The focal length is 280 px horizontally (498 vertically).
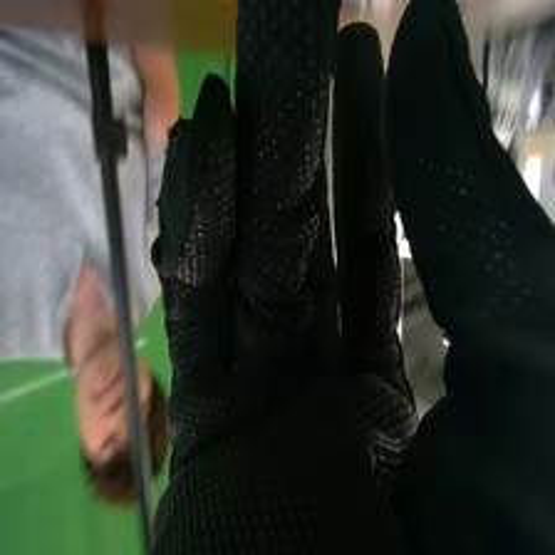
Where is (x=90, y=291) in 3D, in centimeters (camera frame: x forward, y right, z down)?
(63.2, -43.1, 2.0)

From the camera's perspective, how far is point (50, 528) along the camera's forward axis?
38.76 inches

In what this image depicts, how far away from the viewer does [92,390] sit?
0.637 meters

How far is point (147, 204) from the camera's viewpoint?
71.2 centimetres

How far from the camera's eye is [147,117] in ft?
2.233

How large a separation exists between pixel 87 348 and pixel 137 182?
245mm

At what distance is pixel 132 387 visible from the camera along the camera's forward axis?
1.245 feet

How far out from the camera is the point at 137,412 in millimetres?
387

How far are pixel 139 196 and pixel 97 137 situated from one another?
15.58 inches

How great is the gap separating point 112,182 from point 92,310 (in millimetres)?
384

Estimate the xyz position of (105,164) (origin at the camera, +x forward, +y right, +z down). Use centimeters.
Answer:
(33.2, -20.9, -7.5)

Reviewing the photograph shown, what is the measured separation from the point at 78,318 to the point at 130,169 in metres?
0.224

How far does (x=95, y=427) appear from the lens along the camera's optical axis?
646 mm

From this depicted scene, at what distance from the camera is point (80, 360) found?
632mm

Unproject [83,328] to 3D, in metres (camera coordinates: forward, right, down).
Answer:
(0.629, -0.447, 0.067)

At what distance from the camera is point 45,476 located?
0.974 metres
